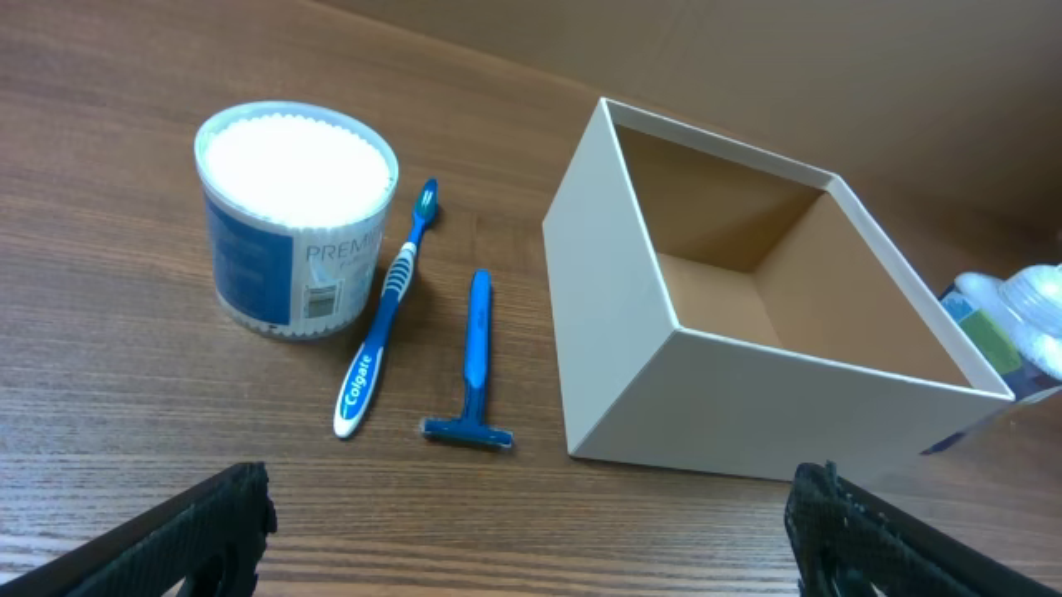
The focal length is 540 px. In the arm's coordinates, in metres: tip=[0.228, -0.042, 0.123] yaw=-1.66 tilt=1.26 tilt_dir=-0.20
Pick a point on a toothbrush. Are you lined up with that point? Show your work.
Toothbrush: at (359, 382)
Where the gripper would land, going straight down: below the picture
Offset right in the picture: about -0.037 m
Offset up in the picture: about 0.102 m
Picture right, in the arm's axes = (cos(yaw), sin(yaw)) = (cos(-1.66), sin(-1.66)) = (-0.089, -0.996)
Picture up, in the arm's axes = (-sin(yaw), cos(yaw)) = (0.996, -0.089)
Move = offset right * picture right + offset up * picture up = -0.037 * (-0.089, -0.996) + 0.102 * (0.996, -0.089) = (0.105, 0.028) m
New position = tip + move = (0.228, -0.042) + (0.105, 0.028) = (0.333, -0.014) m
Distance to move = sqrt(0.105^2 + 0.028^2) = 0.109 m
Lined up (within 0.02 m)? 0.109 >= 0.02, so no
